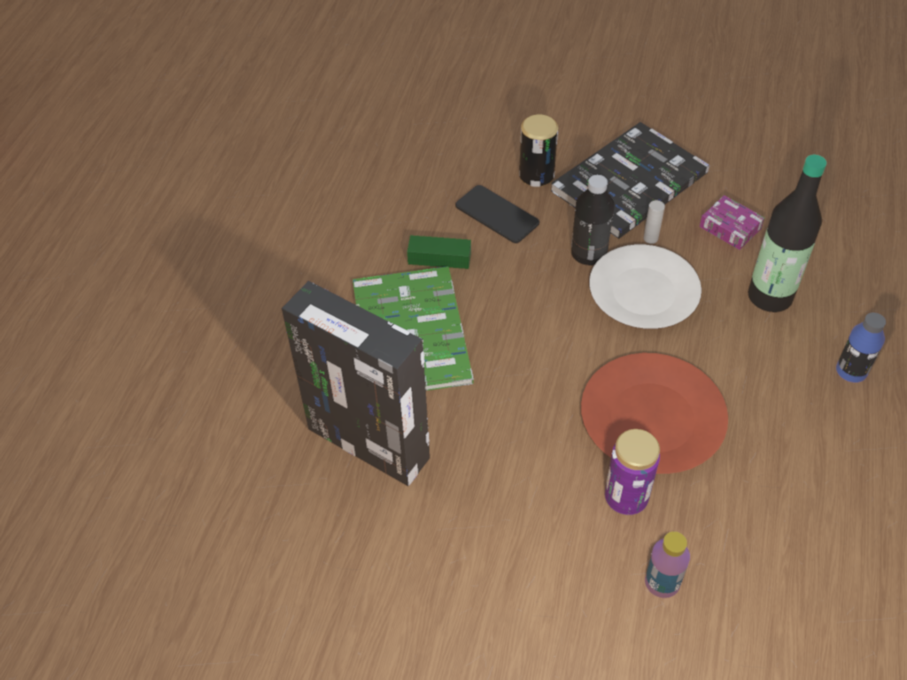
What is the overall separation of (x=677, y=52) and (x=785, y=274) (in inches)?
27.90

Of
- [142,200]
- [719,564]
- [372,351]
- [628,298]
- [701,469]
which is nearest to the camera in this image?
[372,351]

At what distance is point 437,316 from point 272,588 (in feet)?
1.725

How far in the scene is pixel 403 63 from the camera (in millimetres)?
2183

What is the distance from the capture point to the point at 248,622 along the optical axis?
4.719 feet

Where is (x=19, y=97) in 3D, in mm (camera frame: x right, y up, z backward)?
(-877, 489, -2133)

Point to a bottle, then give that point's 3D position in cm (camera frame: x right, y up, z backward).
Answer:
[667, 565], at (28.0, -29.5, -138.5)

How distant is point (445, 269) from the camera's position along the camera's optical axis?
5.946 ft

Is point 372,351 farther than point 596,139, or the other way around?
point 596,139

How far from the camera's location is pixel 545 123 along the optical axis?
187.7 cm

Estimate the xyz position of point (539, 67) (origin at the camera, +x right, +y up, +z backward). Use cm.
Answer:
(17.7, 55.9, -216.8)

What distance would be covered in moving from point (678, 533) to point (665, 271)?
572 mm

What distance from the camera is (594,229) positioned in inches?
69.31

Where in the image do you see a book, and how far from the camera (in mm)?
[634, 174], 1940 mm

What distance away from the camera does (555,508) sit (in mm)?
1539

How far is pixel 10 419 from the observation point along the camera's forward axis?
64.98 inches

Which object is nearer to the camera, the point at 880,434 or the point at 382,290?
the point at 880,434

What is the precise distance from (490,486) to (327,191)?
690 millimetres

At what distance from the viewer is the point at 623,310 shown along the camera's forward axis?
1758 millimetres
